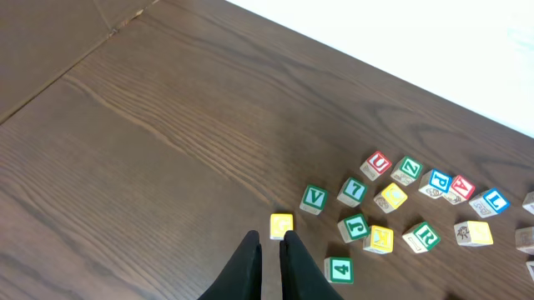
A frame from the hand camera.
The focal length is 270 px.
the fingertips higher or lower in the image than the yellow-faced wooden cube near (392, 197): lower
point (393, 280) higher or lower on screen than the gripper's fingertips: lower
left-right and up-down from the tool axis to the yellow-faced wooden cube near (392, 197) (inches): 7 right, then 6 down
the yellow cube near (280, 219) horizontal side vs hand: right
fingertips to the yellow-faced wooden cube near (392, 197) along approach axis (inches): 10
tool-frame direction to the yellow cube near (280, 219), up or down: down
